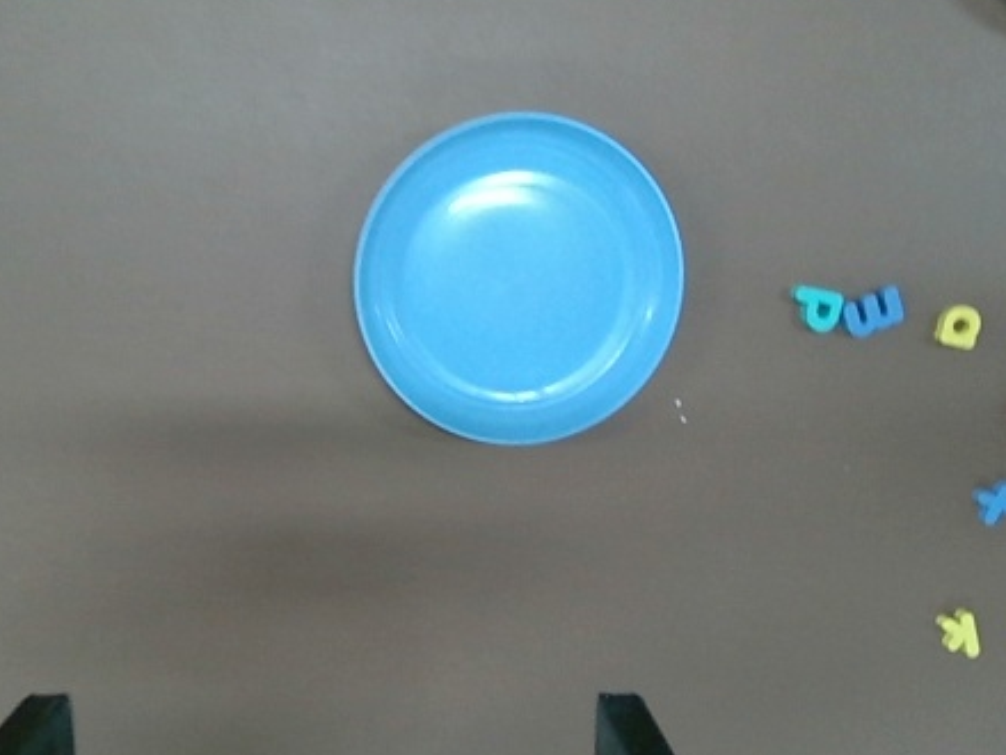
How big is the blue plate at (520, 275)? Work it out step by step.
Real size ≈ 19.7 cm
Opposite edges: (519, 113), (519, 442)
Apparent size = 442 − 113 = 329 px
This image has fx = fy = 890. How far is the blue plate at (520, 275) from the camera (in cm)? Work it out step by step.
Distance = focal length × real size / apparent size = 890 × 19.7 / 329 = 53.3 cm
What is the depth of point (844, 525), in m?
0.59
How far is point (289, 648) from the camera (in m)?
0.59
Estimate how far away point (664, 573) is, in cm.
59.3
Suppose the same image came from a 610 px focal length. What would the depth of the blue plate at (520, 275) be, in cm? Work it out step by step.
Distance = focal length × real size / apparent size = 610 × 19.7 / 329 = 36.5 cm
